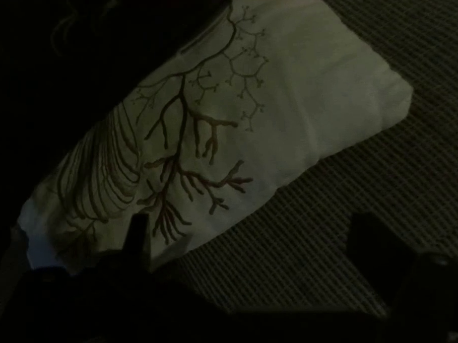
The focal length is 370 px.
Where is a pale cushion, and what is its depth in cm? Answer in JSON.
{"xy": [284, 100], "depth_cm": 26.8}
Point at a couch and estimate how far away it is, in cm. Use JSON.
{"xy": [410, 166], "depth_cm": 28.1}
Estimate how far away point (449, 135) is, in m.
0.28
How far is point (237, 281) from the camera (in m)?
0.31
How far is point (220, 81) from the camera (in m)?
0.28
